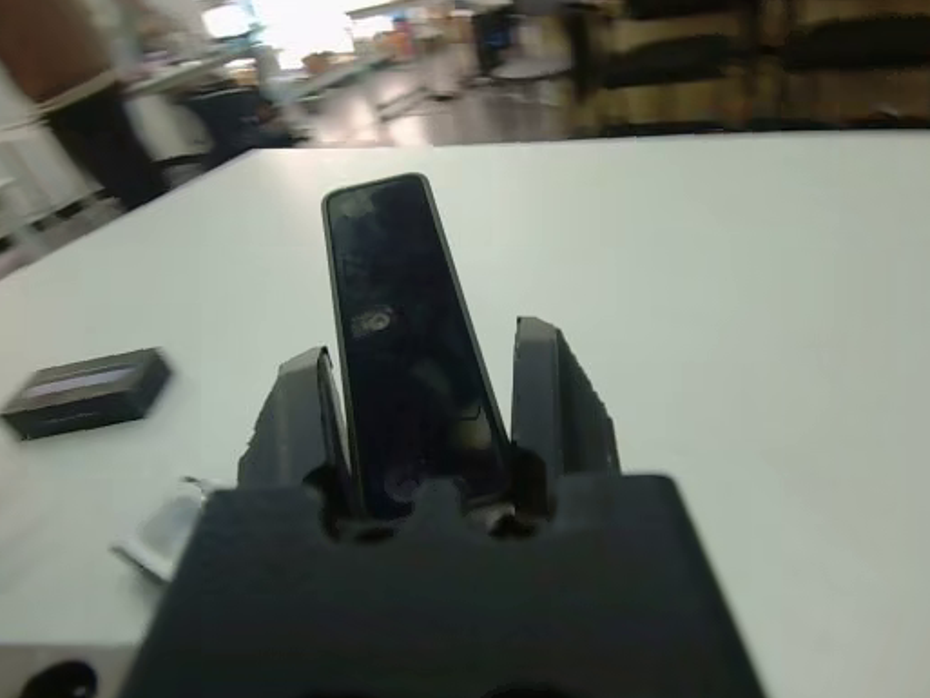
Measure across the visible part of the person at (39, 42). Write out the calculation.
Real size ≈ 36.0 cm
Edge pixels: (0, 66), (90, 12)
Apparent size = sqrt((90 - 0)^2 + (66 - 12)^2) = 105 px
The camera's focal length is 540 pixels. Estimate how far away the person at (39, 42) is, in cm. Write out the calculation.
Distance from the camera = focal length * real size / apparent size = 540 * 36.0 / 105 = 185.1 cm
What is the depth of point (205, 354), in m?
0.437
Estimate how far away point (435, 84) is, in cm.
396.1
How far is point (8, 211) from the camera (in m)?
1.407
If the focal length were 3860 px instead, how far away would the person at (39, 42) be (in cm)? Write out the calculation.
Distance from the camera = focal length * real size / apparent size = 3860 * 36.0 / 105 = 1323.4 cm
